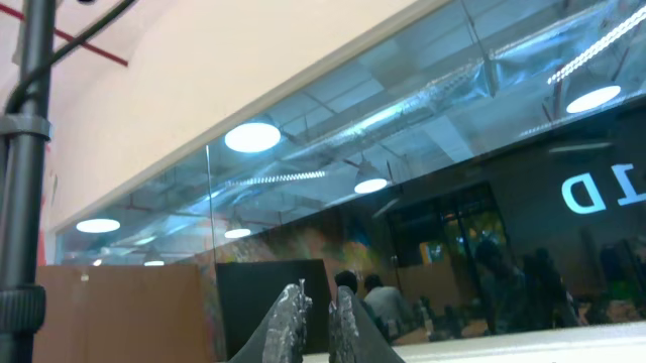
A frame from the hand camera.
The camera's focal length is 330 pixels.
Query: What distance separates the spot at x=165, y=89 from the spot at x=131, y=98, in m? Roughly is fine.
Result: A straight line from the spot at x=165, y=89 to the spot at x=131, y=98 would be 0.3 metres long.
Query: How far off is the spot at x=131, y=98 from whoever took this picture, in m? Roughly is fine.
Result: Along the camera's viewing axis, the spot at x=131, y=98 is 1.7 metres out.
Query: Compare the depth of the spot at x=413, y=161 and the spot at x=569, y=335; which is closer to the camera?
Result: Looking at the spot at x=413, y=161 and the spot at x=569, y=335, the camera sits closer to the spot at x=569, y=335.
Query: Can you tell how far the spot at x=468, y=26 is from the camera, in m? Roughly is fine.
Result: The depth at the spot at x=468, y=26 is 0.9 metres.
